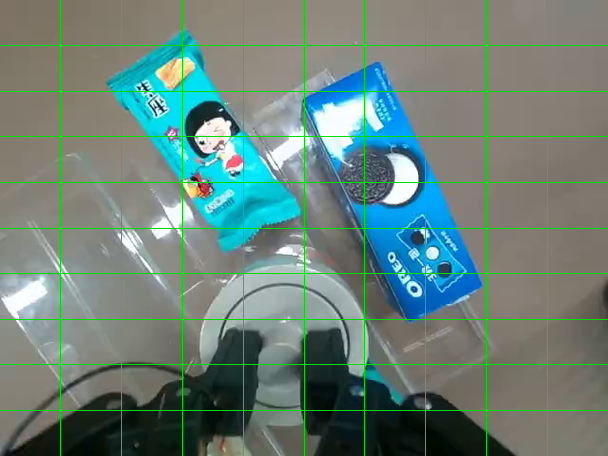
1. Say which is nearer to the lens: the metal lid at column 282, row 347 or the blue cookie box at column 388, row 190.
the metal lid
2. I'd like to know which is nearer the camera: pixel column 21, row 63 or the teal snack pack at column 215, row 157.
the teal snack pack at column 215, row 157
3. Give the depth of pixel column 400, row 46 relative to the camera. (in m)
0.331 m
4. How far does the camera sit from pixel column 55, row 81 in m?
0.322 m
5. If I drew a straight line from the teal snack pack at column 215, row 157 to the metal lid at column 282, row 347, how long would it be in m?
0.117 m
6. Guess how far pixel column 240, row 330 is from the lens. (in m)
0.150 m
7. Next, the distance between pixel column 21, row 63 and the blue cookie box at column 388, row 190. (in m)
0.335 m
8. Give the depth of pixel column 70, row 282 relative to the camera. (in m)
0.334 m
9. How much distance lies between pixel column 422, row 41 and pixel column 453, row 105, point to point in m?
0.065 m
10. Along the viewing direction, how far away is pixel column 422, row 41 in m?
0.332 m
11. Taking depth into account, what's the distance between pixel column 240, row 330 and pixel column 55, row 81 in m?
0.312 m
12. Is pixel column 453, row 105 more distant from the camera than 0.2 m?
yes
